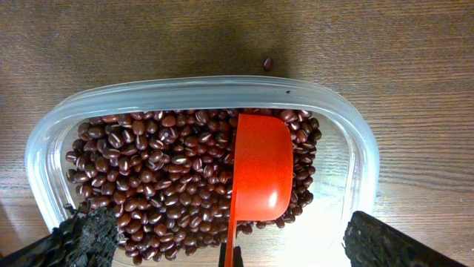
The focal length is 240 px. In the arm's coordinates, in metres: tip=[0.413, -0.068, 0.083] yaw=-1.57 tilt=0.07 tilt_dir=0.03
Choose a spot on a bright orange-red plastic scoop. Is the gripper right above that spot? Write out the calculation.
Bright orange-red plastic scoop: pixel (258, 170)
Going straight down, the gripper lands at: (234, 191)
Offset right in the picture ≈ 0.011 m
Offset up in the picture ≈ 0.010 m
Picture right, in the arm's axes = (cos(yaw), sin(yaw)) = (cos(-1.57), sin(-1.57)) = (0.001, -1.000)
Picture up, in the arm's axes = (-sin(yaw), cos(yaw)) = (1.000, 0.001)
Move = offset right * picture right + offset up * picture up = 0.011 * (0.001, -1.000) + 0.010 * (1.000, 0.001) = (0.010, -0.011) m
Goal = tip + move = (0.413, -0.068) + (0.010, -0.011) = (0.423, -0.079) m
Distance to move = sqrt(0.010^2 + (-0.011)^2) = 0.015 m
Lined up (within 0.02 m)? 0.015 < 0.02, so yes
